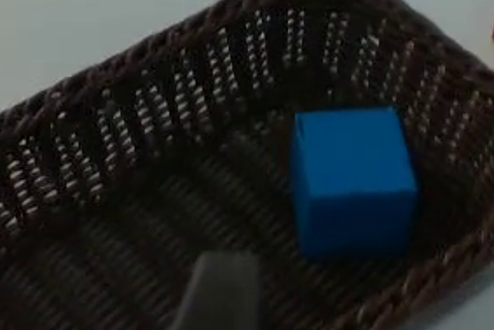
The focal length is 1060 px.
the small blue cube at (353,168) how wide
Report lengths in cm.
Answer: 5.8
